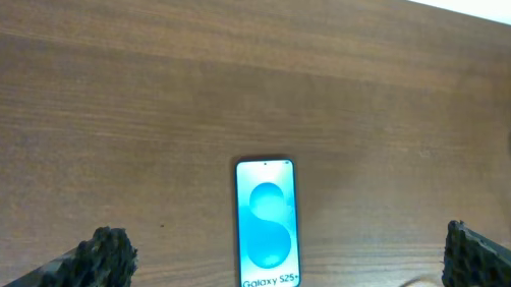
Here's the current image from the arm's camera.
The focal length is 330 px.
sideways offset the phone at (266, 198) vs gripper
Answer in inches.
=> left: 1.2
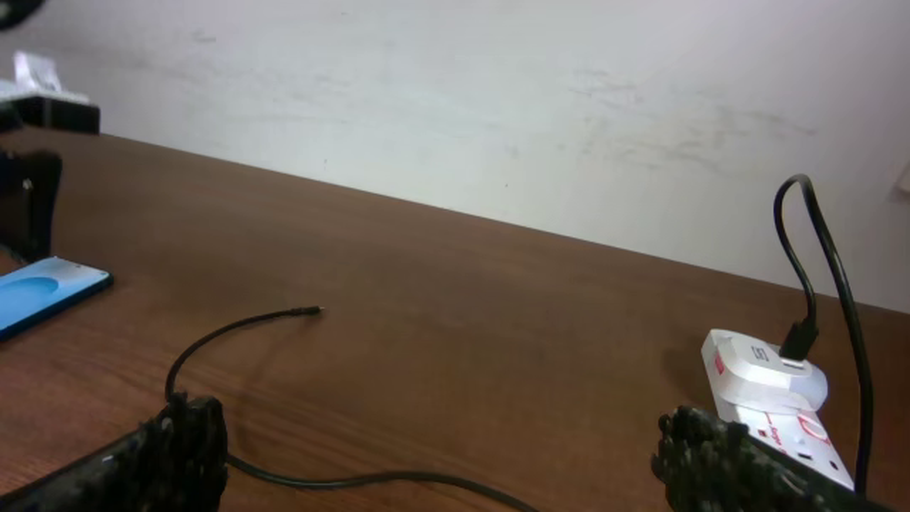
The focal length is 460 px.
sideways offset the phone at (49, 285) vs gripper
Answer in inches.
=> left: 13.3
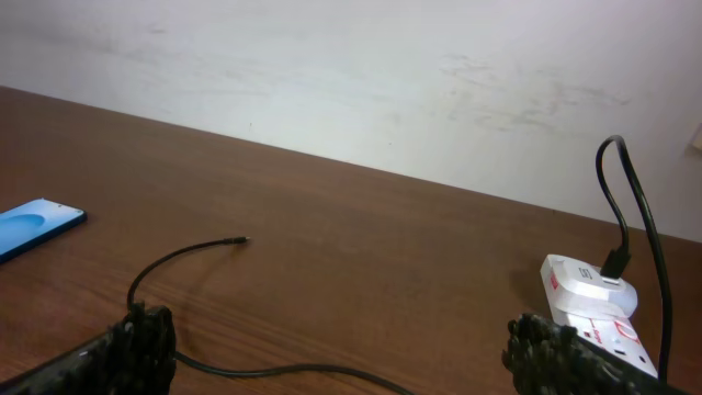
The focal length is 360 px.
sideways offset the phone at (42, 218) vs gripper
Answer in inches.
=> left: 13.2
